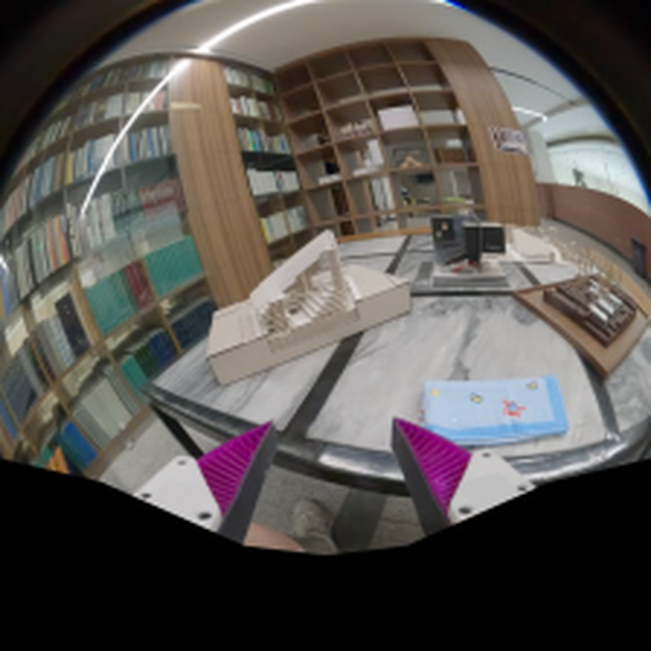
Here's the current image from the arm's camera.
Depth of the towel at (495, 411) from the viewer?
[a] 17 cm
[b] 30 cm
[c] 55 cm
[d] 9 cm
b
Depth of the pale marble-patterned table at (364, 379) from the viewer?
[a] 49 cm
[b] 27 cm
a
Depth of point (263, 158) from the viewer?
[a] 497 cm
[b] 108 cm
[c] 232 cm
c
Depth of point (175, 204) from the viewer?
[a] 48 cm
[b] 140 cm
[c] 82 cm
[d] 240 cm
b
